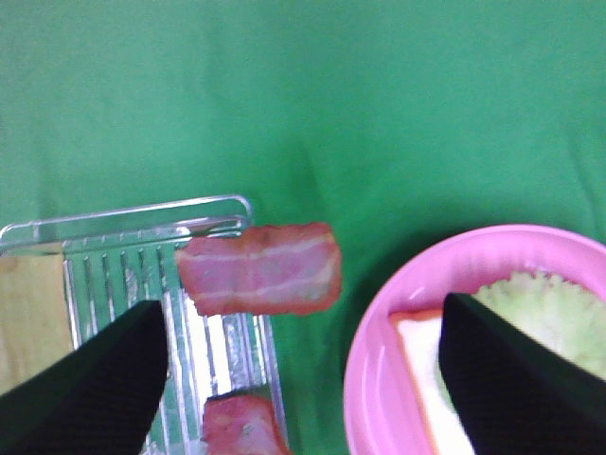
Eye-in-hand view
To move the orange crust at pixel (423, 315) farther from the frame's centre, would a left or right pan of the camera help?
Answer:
Left.
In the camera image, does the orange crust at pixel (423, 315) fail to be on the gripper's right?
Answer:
No.
